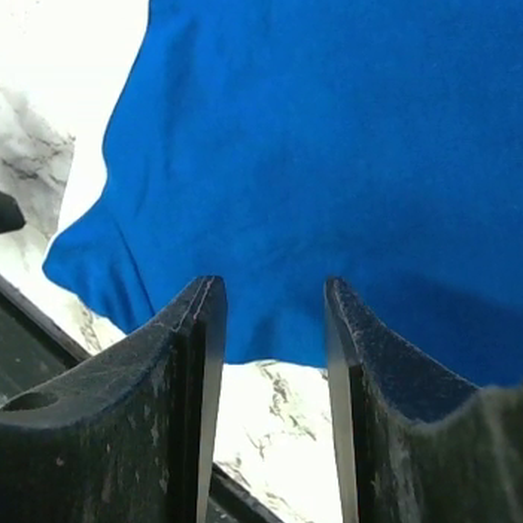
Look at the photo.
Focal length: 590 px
Question: How far must I translate sideways so my jaws align with the blue cloth @ (x=456, y=82)? A rough figure will do. Reply in plain English.
Answer: Should be 0.05 meters to the right.

Question: Along the gripper's pointing direction, would the blue cloth @ (x=456, y=82) lie beyond a 0.08 meters advance? Yes or no?
Answer: no

